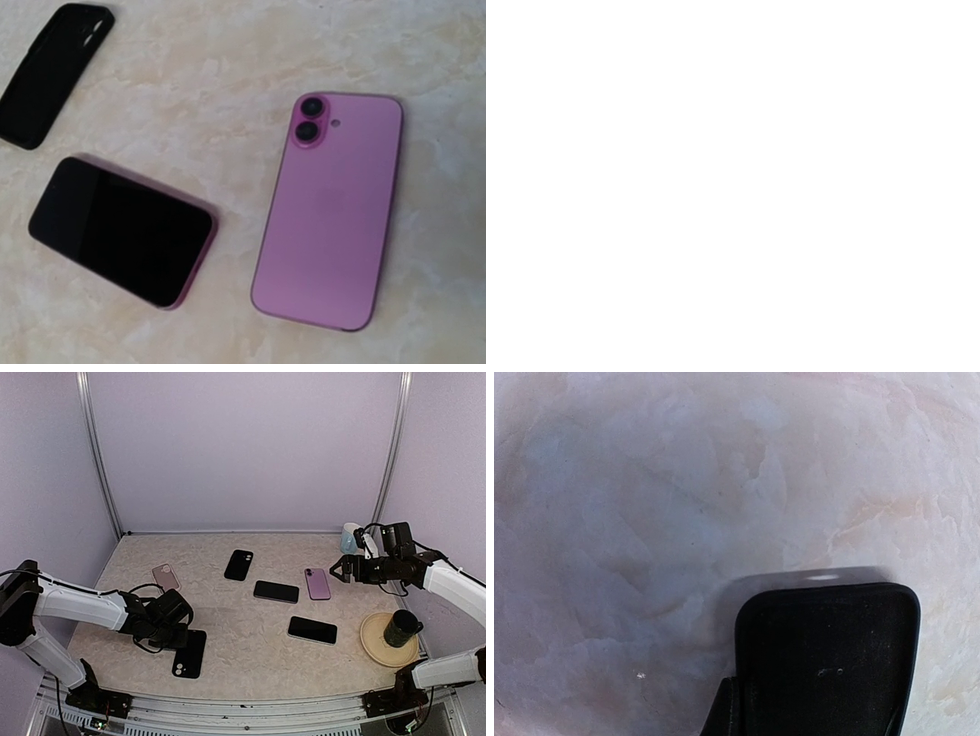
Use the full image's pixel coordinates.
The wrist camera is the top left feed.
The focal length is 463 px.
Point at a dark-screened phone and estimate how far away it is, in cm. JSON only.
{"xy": [123, 230], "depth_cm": 31.9}
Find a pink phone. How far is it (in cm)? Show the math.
Position in the image: (328, 210)
Endpoints: (274, 194), (388, 219)
Span in pixels = sqrt((388 - 274)^2 + (219 - 194)^2) = 117 px
Actual span ≈ 7.0 cm
Distance from the camera = focal length * actual span / span in pixels = 463 * 7.0 / 117 = 27.7 cm
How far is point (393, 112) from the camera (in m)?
0.269
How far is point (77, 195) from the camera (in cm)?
34.4
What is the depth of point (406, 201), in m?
0.257
